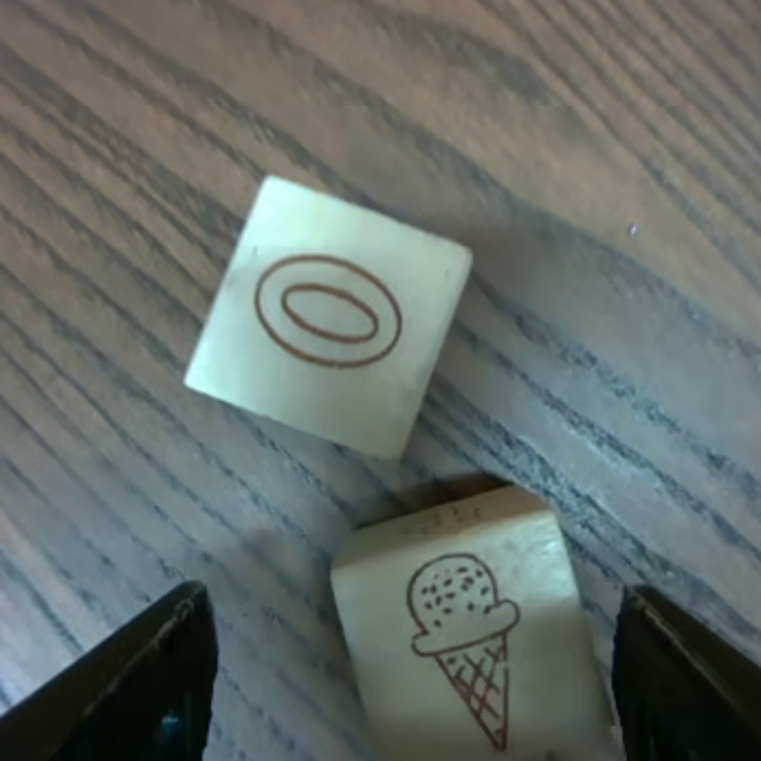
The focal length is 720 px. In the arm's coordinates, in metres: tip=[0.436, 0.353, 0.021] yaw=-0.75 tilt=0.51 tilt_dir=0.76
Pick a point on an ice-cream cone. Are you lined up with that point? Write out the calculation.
Ice-cream cone: at (462, 619)
Spot straight below the gripper: (410, 623)
Offset right in the picture ≈ 0.006 m
Offset up in the picture ≈ 0.002 m
Picture right, in the arm's axes = (cos(yaw), sin(yaw)) = (cos(-0.75), sin(-0.75)) = (0.732, -0.682)
Picture up, in the arm's axes = (-sin(yaw), cos(yaw)) = (0.682, 0.732)
Move = offset right × picture right + offset up × picture up = 0.006 × (0.732, -0.682) + 0.002 × (0.682, 0.732) = (0.006, -0.003) m
New position = tip + move = (0.436, 0.353) + (0.006, -0.003) = (0.442, 0.350) m
Distance to move = √(0.006² + (-0.003)²) = 0.007 m
Lined up (within 0.02 m)? 0.007 < 0.02, so yes
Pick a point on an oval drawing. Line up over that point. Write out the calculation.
Oval drawing: at (331, 315)
Spot straight below the gripper: (410, 623)
Offset right in the picture ≈ -0.011 m
Offset up in the picture ≈ 0.040 m
Picture right, in the arm's axes = (cos(yaw), sin(yaw)) = (cos(-0.75), sin(-0.75)) = (0.732, -0.682)
Picture up, in the arm's axes = (-sin(yaw), cos(yaw)) = (0.682, 0.732)
Move = offset right × picture right + offset up × picture up = -0.011 × (0.732, -0.682) + 0.040 × (0.682, 0.732) = (0.019, 0.037) m
New position = tip + move = (0.436, 0.353) + (0.019, 0.037) = (0.455, 0.390) m
Distance to move = √(0.019² + 0.037²) = 0.042 m
Lined up before the move (within 0.02 m)? 0.042 ≥ 0.02, so no
